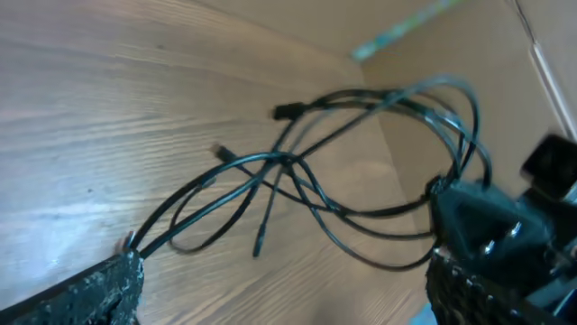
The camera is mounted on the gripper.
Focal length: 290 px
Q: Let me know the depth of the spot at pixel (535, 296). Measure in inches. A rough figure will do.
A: 8in.
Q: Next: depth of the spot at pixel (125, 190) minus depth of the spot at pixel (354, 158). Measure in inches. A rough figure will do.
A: -17in.
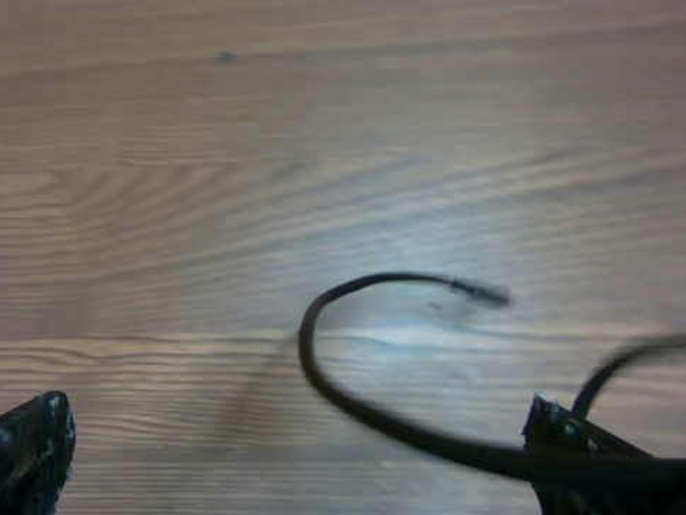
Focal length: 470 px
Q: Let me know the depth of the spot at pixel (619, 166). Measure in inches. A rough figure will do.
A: 13in.
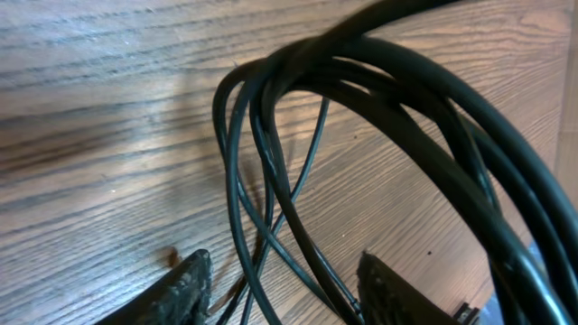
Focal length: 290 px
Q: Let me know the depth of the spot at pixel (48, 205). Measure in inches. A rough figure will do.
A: 5in.
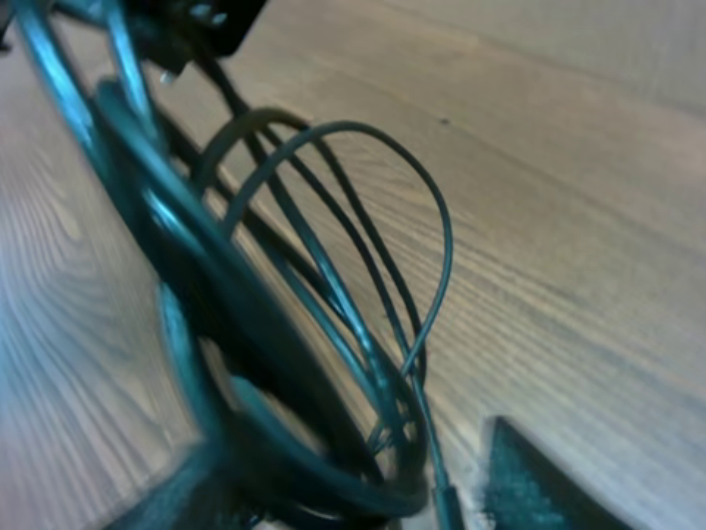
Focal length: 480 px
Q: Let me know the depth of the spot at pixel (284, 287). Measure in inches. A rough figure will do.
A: 15in.
